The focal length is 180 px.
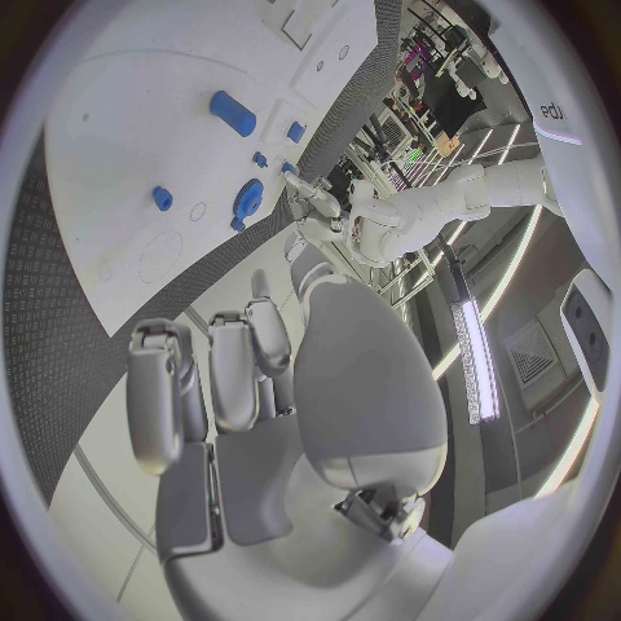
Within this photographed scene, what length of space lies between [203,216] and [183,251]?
0.161 ft

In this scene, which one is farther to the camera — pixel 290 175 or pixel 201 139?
pixel 290 175

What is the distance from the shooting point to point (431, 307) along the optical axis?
2.050m

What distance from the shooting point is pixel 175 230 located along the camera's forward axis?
0.163 meters

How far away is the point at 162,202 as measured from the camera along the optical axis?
0.324ft

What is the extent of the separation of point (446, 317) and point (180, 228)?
2.547m

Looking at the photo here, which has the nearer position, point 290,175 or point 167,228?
point 167,228

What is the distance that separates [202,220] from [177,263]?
6.2cm

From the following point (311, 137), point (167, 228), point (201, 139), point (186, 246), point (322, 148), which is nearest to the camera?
point (201, 139)

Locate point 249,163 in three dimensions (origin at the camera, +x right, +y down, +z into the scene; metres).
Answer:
(-0.077, -0.162, 0.203)

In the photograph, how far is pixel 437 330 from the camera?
72.92 inches

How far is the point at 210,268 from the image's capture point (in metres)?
0.323

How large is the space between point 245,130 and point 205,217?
0.468 ft

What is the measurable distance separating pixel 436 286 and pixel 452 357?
3.449 feet

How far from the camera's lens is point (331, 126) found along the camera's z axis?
33.0 cm

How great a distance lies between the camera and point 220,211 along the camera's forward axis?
0.737ft

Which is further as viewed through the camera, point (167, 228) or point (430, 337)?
point (430, 337)

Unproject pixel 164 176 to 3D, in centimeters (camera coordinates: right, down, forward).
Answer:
(-11.8, -9.0, 10.3)

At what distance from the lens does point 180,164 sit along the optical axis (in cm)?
11.0

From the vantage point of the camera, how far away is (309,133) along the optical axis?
270 millimetres

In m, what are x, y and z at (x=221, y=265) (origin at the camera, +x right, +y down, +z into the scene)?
(-0.191, -0.081, 0.371)

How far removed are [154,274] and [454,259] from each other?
87.3 centimetres

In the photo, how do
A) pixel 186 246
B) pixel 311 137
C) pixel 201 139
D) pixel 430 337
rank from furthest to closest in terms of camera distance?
pixel 430 337, pixel 311 137, pixel 186 246, pixel 201 139
